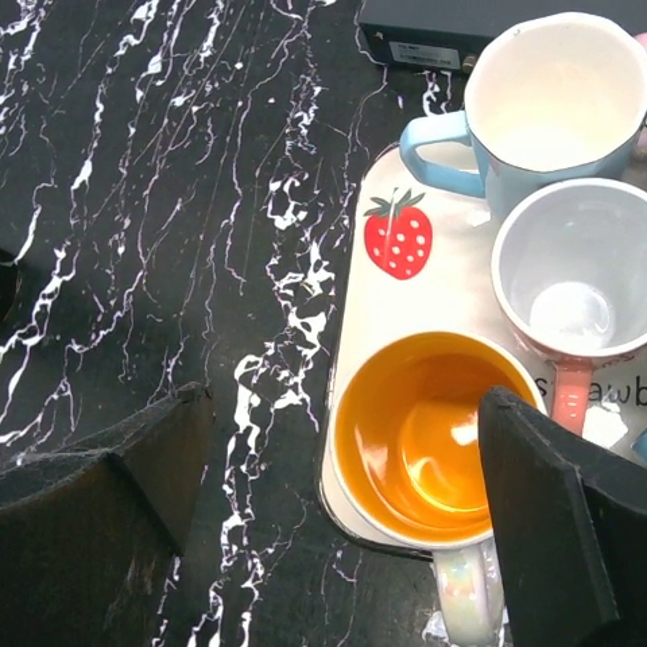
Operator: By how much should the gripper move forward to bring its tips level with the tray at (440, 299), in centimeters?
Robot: About 16.9 cm, forward only.
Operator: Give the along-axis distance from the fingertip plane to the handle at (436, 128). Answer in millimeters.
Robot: 177 mm in the pointing direction.
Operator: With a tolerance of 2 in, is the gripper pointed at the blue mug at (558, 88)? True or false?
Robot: False.
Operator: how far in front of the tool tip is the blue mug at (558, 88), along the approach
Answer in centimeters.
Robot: Around 16.9 cm forward.
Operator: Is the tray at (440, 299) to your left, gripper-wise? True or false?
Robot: False.
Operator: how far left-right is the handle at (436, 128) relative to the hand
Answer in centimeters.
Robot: Probably 4.2 cm to the right.
